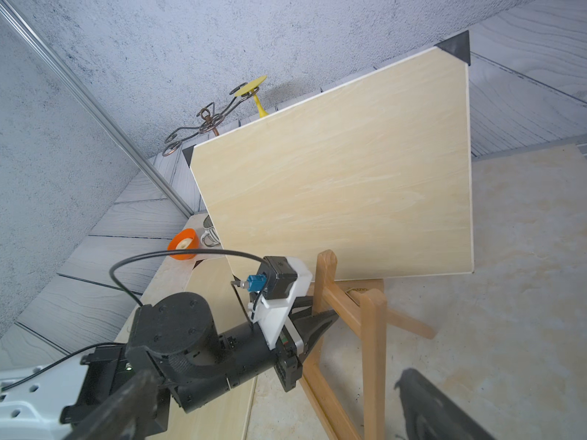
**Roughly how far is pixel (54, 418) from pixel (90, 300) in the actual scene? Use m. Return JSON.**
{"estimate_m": 0.659}

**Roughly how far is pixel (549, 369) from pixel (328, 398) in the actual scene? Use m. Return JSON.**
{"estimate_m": 0.283}

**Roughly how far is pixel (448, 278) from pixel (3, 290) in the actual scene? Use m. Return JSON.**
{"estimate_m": 0.987}

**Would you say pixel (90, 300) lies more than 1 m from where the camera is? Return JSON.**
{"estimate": false}

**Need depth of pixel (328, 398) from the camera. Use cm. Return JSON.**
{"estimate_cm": 35.4}

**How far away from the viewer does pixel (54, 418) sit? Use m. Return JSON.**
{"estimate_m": 0.183}

